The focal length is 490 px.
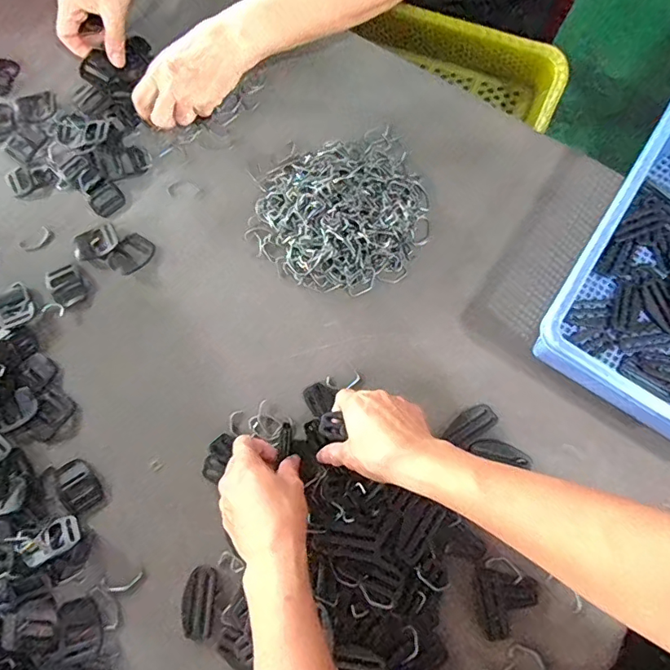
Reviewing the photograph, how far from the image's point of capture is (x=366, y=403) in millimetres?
411

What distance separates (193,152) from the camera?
555 millimetres

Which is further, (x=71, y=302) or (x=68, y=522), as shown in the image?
(x=71, y=302)

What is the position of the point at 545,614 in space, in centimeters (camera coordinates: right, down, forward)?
(18.8, 25.1, 44.4)

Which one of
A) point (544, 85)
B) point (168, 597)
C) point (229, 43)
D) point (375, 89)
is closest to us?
point (168, 597)

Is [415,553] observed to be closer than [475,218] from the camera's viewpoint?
Yes

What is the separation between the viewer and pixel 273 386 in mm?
488

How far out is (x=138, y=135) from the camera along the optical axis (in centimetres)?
55.5

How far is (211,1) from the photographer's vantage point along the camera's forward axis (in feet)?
2.105

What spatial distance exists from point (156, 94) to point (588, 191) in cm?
48.1

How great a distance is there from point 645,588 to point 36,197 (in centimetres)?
63.7

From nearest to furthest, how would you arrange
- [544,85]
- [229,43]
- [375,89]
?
[229,43], [375,89], [544,85]

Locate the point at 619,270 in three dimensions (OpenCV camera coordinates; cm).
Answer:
(30.2, -6.9, 53.6)

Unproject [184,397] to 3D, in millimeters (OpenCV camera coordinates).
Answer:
(-151, 62, 485)

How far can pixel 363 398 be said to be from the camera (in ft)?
1.360

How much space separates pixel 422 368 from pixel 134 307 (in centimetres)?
30.4

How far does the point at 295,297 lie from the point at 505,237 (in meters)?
0.240

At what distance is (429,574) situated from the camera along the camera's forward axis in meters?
0.442

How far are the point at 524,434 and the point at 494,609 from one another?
16.2 cm

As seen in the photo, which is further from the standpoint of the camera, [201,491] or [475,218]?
[475,218]

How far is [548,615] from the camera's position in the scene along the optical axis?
0.444 metres

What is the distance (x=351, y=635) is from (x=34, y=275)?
471mm

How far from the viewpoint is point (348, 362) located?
0.499m
